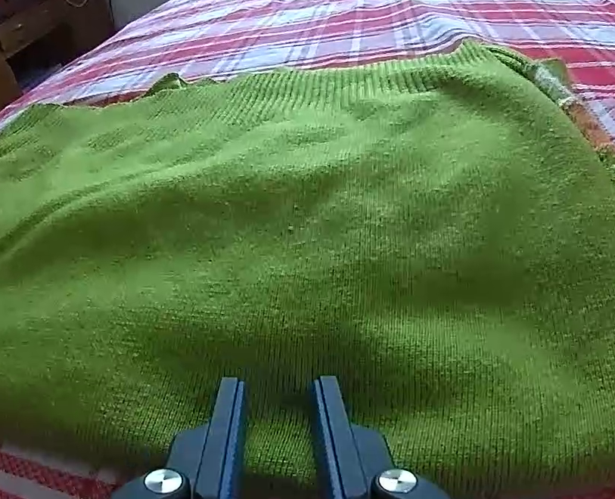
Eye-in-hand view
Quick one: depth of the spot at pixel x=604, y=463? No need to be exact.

8 centimeters.

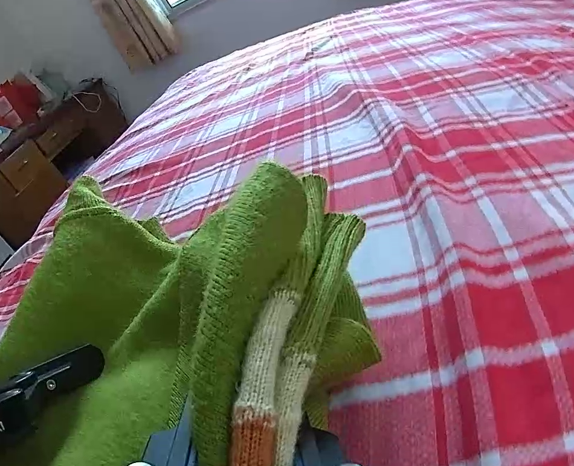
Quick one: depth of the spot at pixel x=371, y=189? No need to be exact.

24 centimeters.

